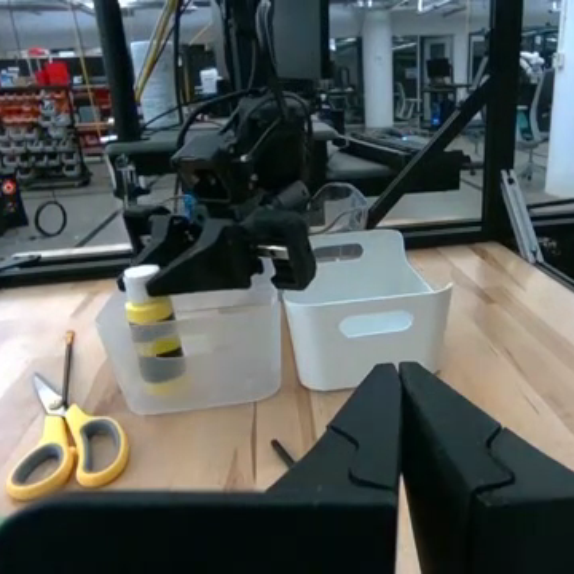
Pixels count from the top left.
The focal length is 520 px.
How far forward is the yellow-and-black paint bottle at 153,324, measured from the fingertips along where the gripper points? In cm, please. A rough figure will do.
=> 25
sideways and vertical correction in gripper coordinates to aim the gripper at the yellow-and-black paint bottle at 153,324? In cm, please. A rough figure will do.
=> left 16, then down 10
